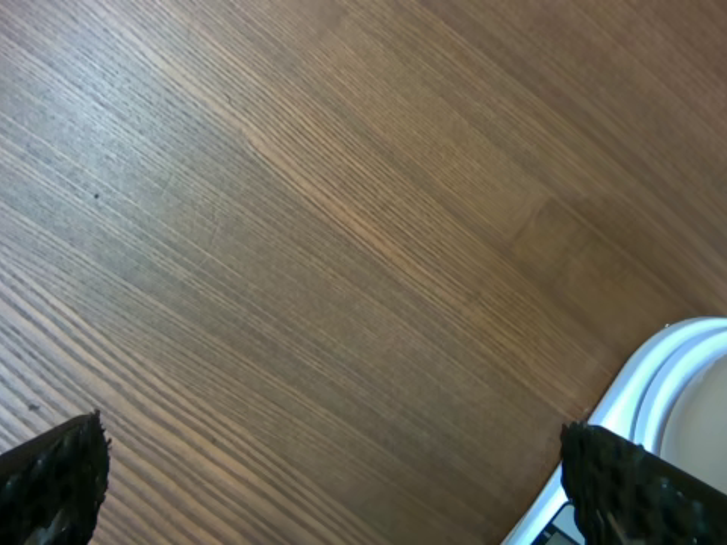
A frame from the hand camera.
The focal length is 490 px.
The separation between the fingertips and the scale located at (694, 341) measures 278 mm.
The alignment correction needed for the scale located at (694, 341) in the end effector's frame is 203 mm to the right and 88 mm down.
